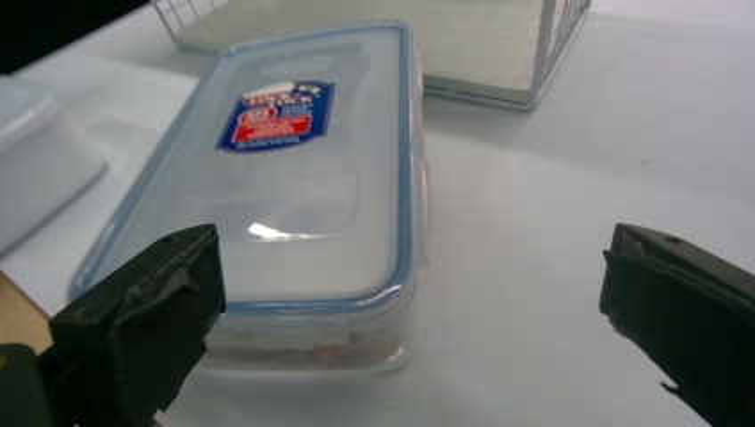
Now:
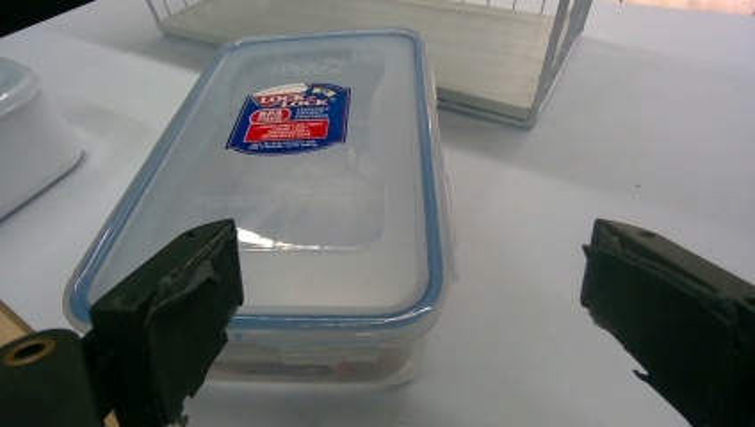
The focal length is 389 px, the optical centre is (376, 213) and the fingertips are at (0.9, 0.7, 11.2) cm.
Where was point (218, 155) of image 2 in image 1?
[208, 156]
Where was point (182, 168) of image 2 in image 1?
[177, 170]
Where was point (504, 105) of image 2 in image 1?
[503, 90]
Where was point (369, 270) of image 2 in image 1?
[342, 256]
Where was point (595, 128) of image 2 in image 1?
[600, 107]
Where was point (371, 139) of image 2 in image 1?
[352, 132]
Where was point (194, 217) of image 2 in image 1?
[184, 215]
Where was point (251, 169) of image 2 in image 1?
[238, 167]
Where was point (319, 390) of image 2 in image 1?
[315, 377]
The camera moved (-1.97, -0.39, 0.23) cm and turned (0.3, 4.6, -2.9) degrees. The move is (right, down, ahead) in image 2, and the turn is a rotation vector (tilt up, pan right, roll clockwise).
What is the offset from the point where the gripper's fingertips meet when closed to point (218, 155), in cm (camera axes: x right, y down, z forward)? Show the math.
Same point in image 1: (208, 156)
Lens distortion: small
Corrected for the turn = (208, 156) rotated by (-0.3, -4.6, 2.9) degrees = (173, 146)
Parallax in x = 173 − 218 = -45 px
Pixels from centre = 173 − 376 = -203 px
Depth = (focal length × move right − pixels from centre × move ahead) ÷ parallax = (389 × (-1.97) − (-203) × 0.23) ÷ (-45) = (-766.33 − (-46.69)) ÷ (-45) = -719.64 ÷ (-45) = 16.0 cm
Right of the camera = (x − centre x) × depth ÷ focal length = (218 − 376) × 16.0 ÷ 389 = -6.5 cm
Down from the camera = (y − centre y) × depth ÷ focal length = (155 − 213) × 16.0 ÷ 389 = -2.4 cm
From the fingertips = (right, down, depth) − fingertips = (-6.5, -2.4, 16.0) − (0.9, 0.7, 11.2) = (-7.4, -3.1, 4.8) cm
Would closing now pinch that exact spot? no
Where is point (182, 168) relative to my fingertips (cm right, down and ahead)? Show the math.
Same point in image 1: (177, 170)
Lens distortion: small
Corrected for the turn = (177, 170) rotated by (-0.3, -4.6, 2.9) degrees = (139, 159)
Parallax in x = 139 − 182 = -43 px
Pixels from centre = 139 − 376 = -237 px
Depth = (focal length × move right − pixels from centre × move ahead) ÷ parallax = (389 × (-1.97) − (-237) × 0.23) ÷ (-43) = (-766.33 − (-54.51)) ÷ (-43) = -711.82 ÷ (-43) = 16.6 cm
Right of the camera = (x − centre x) × depth ÷ focal length = (182 − 376) × 16.6 ÷ 389 = -8.3 cm
Down from the camera = (y − centre y) × depth ÷ focal length = (168 − 213) × 16.6 ÷ 389 = -1.9 cm
From the fingertips = (right, down, depth) − fingertips = (-8.3, -1.9, 16.6) − (0.9, 0.7, 11.2) = (-9.2, -2.6, 5.4) cm
Would closing now pinch that exact spot? no
